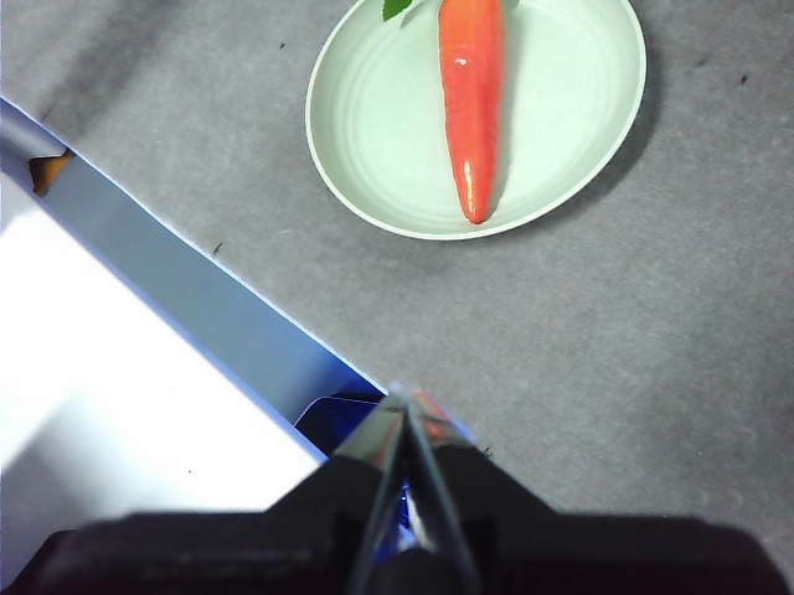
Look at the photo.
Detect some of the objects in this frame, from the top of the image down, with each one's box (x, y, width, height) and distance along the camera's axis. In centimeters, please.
light green plate: [305, 0, 341, 239]; 32.8 cm
orange object: [439, 0, 65, 223]; 31.6 cm

